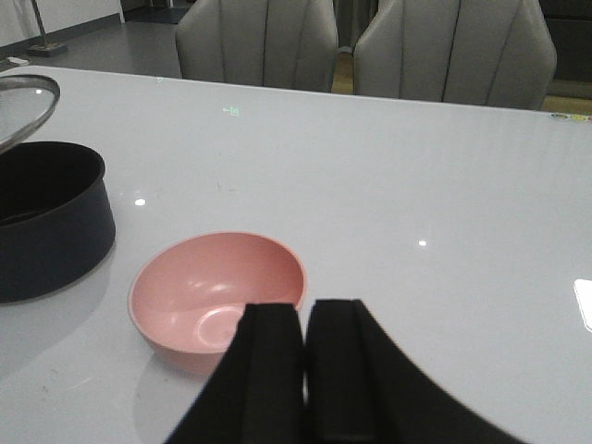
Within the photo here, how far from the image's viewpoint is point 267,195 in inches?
22.35

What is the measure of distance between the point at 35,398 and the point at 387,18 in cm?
106.3

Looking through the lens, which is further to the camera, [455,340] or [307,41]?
[307,41]

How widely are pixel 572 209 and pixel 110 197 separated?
0.550m

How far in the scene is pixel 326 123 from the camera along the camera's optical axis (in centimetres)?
75.2

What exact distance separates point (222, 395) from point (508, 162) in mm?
638

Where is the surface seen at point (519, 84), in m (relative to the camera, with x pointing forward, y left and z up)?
(1.038, -0.511, 0.286)

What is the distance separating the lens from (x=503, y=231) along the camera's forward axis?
497 mm

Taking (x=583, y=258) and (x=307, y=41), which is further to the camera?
(x=307, y=41)

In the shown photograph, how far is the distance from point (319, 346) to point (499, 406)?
29.2cm

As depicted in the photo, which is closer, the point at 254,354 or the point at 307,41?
the point at 254,354

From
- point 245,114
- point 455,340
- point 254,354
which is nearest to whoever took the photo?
point 254,354

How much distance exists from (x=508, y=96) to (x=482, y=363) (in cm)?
88.2

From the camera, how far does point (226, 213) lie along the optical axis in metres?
0.535

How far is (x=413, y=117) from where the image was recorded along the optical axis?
30.08 inches

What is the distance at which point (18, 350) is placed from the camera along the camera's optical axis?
0.374 metres

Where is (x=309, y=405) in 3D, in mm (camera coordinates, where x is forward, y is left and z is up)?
(84, -3, -36)

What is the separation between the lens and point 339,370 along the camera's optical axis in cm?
8.6

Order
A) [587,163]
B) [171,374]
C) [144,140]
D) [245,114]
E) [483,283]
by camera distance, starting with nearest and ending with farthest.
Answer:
[171,374], [483,283], [587,163], [144,140], [245,114]

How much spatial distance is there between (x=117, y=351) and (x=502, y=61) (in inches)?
41.03

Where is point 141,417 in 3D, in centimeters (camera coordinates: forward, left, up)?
(32.2, 10.6, -14.5)

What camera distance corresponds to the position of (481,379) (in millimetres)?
343

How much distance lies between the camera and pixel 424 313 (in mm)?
399
